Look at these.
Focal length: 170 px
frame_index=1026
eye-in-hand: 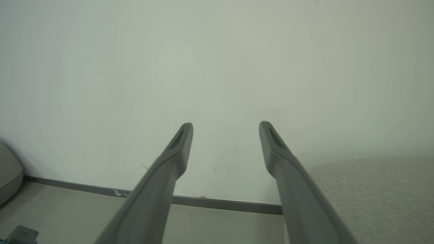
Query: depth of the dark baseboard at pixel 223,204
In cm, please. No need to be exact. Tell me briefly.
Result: Its depth is about 56 cm.
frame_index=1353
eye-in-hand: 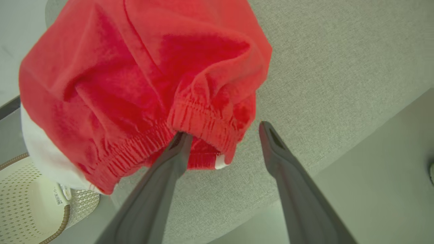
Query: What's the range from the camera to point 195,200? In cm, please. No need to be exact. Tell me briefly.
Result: 15 cm.
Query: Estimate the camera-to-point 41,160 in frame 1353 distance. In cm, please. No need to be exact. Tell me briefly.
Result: 11 cm.
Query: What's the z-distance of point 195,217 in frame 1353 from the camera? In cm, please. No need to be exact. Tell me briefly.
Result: 15 cm from the camera.
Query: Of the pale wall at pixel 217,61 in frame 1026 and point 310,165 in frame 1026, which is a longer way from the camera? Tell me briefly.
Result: That would be point 310,165 in frame 1026.
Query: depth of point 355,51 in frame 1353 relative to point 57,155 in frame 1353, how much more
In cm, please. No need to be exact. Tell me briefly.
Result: That's about 6 cm.
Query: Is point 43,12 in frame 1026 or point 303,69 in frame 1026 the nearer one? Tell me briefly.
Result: Point 303,69 in frame 1026 sits closer.
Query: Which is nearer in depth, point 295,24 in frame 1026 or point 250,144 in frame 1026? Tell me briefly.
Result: Point 295,24 in frame 1026 is the nearer one.
